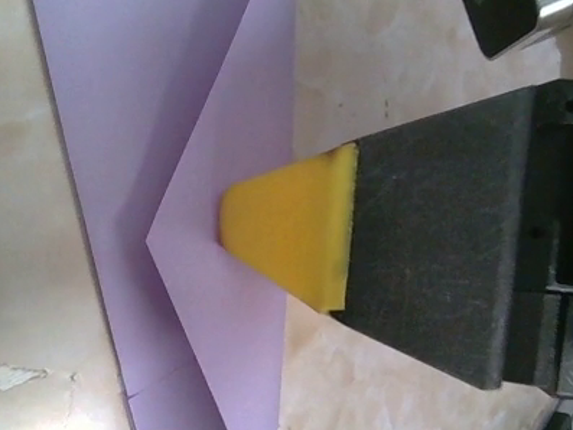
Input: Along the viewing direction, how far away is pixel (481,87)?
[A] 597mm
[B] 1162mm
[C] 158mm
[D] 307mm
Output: D
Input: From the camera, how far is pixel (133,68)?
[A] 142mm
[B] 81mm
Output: A
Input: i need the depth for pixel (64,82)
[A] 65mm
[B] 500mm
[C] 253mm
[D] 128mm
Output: D
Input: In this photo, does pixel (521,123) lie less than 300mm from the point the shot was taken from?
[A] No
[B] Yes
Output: B
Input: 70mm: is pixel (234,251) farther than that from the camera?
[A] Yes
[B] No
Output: A
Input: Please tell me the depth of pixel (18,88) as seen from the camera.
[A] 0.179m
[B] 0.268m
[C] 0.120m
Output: C
